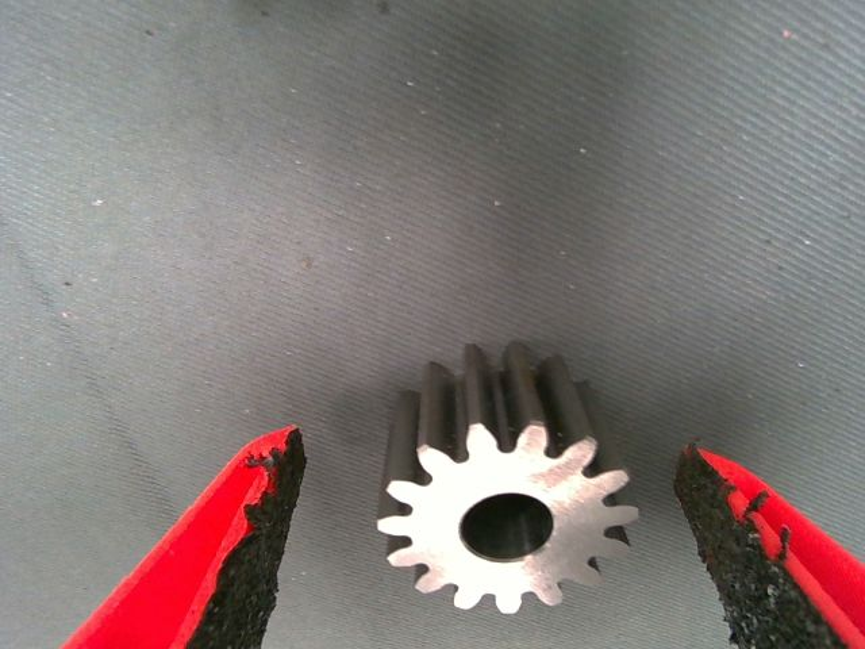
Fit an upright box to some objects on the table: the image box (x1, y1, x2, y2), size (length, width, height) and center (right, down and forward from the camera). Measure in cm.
metal gear: [378, 343, 638, 614], [3.8, 3.5, 2.8], [1.2, 2.5, 9.3] cm

